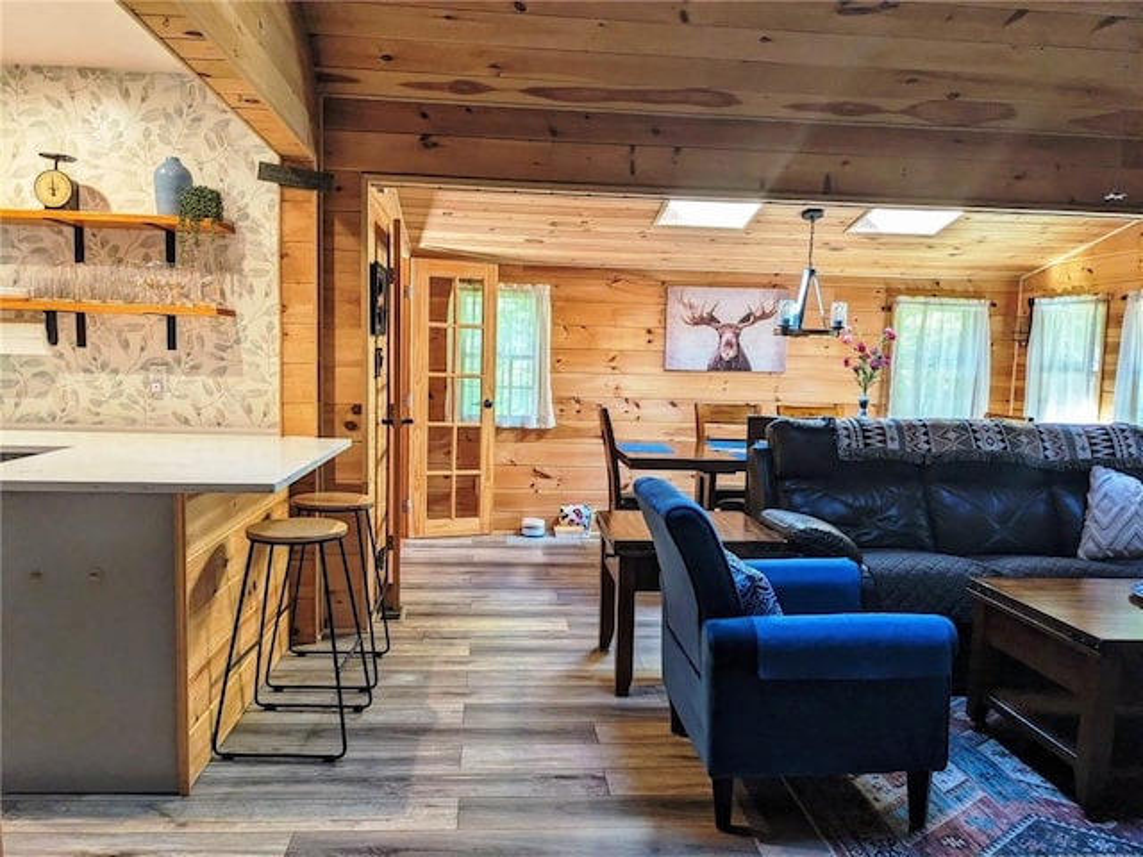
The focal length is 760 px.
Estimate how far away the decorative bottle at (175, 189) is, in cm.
316.4
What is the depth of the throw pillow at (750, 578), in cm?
210.4
